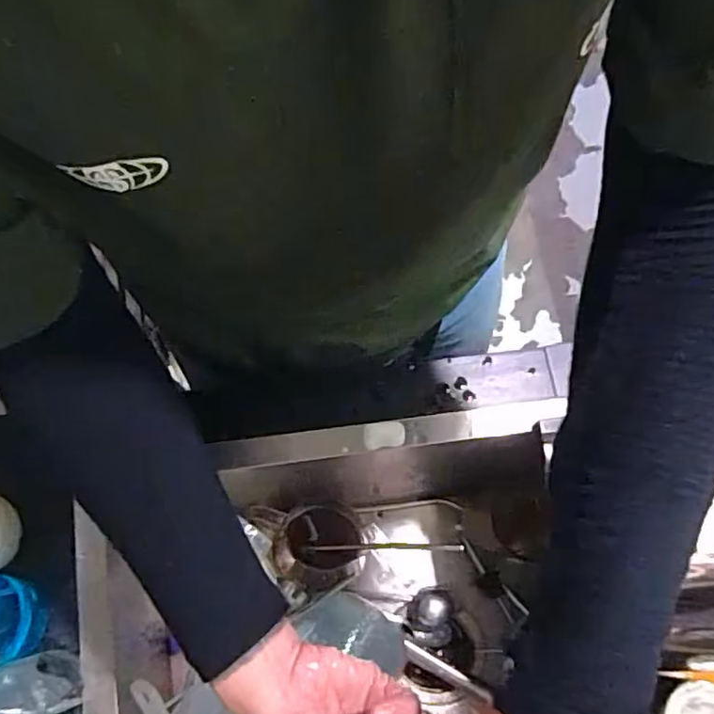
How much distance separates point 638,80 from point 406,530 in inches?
19.76

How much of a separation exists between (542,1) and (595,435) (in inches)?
6.46

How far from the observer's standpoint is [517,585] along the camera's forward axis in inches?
24.84

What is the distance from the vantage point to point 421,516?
669 millimetres

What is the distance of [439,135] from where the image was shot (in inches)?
11.06

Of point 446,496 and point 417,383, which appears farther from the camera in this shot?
point 446,496

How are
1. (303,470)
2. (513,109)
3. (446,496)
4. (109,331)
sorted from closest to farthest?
(513,109), (109,331), (303,470), (446,496)

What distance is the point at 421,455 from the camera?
70.8 centimetres

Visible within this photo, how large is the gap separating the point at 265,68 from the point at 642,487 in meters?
0.22

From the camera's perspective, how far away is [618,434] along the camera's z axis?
0.890ft

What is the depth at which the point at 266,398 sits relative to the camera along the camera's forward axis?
0.57 m

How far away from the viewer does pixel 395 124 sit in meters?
0.28

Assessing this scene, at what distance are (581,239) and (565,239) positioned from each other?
4.5 centimetres

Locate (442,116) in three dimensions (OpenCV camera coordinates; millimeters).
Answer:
(34, -95, 272)

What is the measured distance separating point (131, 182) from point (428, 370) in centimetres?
32.3

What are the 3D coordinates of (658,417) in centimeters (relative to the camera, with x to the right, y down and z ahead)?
(12.9, 2.9, 26.7)

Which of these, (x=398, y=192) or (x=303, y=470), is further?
(x=303, y=470)

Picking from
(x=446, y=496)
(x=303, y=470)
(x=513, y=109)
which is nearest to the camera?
(x=513, y=109)

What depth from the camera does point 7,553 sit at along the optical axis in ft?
1.35

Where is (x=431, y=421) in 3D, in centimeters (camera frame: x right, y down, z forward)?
(6.1, 5.8, 50.8)

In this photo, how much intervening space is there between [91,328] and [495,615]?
1.675ft

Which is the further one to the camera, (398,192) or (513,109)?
(398,192)

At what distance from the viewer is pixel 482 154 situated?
292mm
